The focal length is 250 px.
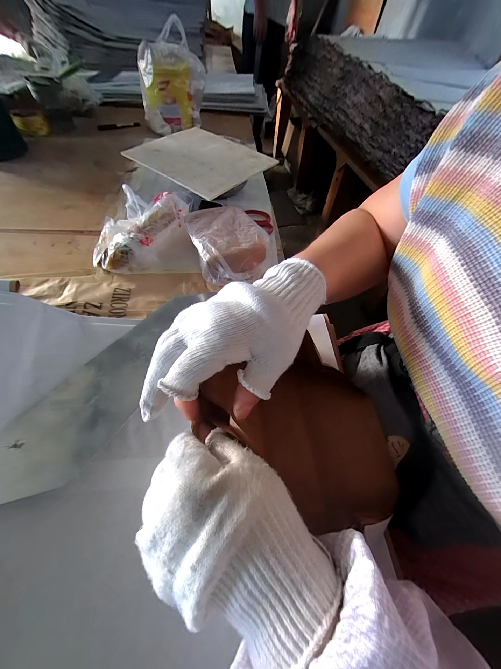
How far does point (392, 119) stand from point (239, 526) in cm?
135.8

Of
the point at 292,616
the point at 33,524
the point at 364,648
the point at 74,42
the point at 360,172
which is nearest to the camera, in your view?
the point at 364,648

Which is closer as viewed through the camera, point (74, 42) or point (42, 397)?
point (42, 397)

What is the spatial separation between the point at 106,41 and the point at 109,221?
1.975 metres

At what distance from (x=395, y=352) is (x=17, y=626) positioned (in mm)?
415

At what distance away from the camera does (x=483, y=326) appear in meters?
0.199

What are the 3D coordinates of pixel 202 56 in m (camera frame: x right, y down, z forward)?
(-0.326, -1.879, 1.662)

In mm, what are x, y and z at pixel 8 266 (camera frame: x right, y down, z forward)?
(-436, -122, 442)

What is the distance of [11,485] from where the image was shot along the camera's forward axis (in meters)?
0.213

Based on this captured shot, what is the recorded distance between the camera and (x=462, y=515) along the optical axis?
0.222m

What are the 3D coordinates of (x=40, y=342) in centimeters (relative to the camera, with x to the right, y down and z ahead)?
(-26.3, 0.9, 30.7)

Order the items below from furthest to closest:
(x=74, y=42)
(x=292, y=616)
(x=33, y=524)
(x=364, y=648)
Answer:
(x=74, y=42), (x=33, y=524), (x=292, y=616), (x=364, y=648)

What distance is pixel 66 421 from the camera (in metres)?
0.254

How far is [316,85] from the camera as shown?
1415 millimetres

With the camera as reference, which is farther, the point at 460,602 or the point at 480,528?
the point at 460,602

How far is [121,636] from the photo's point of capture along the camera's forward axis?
0.191 meters

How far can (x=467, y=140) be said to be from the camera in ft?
0.586

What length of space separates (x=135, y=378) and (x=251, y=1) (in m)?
1.811

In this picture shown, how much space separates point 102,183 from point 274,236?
49.9 centimetres

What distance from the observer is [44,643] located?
183mm

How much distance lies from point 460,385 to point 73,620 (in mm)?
361

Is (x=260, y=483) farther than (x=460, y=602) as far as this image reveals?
No

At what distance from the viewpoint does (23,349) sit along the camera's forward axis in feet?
0.966
